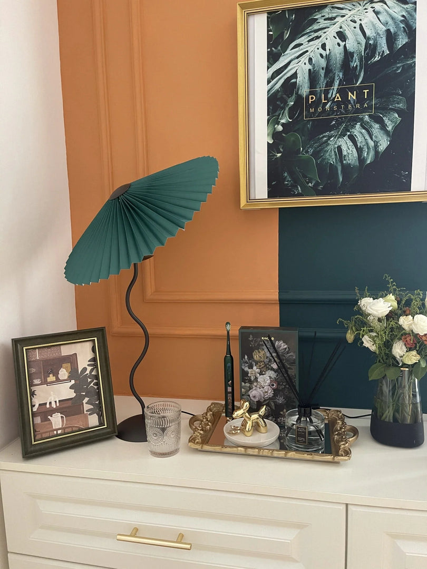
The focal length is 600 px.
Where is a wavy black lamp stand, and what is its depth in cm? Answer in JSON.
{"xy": [135, 421], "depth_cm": 142.3}
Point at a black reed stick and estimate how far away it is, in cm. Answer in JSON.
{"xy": [283, 370], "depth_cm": 139.3}
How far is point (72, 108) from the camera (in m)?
1.58
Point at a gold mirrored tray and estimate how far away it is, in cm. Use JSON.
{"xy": [219, 442], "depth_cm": 129.6}
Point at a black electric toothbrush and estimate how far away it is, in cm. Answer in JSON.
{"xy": [228, 375], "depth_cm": 140.7}
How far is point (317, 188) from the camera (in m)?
1.43
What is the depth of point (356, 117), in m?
1.40
